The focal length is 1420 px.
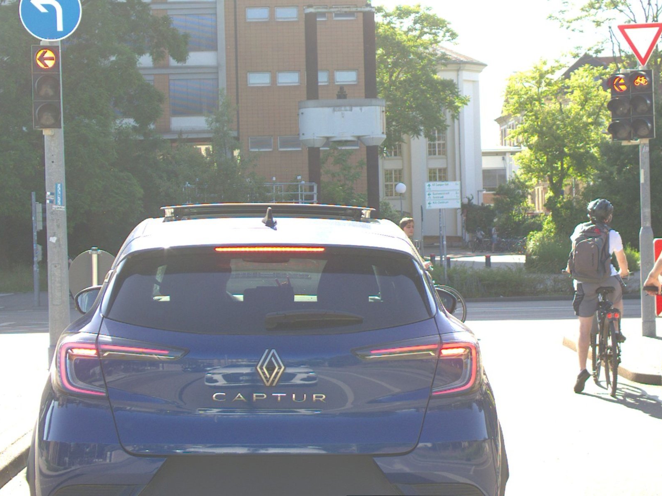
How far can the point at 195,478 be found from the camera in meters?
4.92

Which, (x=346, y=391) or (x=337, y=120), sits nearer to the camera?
(x=346, y=391)

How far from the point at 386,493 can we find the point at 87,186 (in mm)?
56330

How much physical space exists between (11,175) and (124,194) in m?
4.56

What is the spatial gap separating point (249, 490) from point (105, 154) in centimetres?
4848

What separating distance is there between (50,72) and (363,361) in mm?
48376

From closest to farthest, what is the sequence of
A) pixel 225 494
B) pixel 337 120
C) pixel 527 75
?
pixel 225 494 < pixel 337 120 < pixel 527 75

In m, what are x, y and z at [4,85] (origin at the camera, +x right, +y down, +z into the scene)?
(-11.73, -5.80, 50.82)

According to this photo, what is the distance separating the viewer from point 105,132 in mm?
52539

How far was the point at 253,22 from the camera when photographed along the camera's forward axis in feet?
260

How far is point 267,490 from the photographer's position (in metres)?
4.79

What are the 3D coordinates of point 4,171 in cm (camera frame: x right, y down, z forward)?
(-1167, -271, 5058)

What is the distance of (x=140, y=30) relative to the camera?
59.4 m

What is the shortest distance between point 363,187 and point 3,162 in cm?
1891

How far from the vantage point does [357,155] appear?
6847cm

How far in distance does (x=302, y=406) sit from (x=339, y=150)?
2467 inches

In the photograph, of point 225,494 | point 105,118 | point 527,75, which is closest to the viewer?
point 225,494

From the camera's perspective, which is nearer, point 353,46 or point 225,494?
point 225,494

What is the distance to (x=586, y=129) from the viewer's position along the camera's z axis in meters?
76.0

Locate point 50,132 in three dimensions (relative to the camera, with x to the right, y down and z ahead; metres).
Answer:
(-10.42, -4.28, 52.60)

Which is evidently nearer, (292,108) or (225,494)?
(225,494)

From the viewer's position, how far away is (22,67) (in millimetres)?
51585

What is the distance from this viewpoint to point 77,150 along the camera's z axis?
52299mm
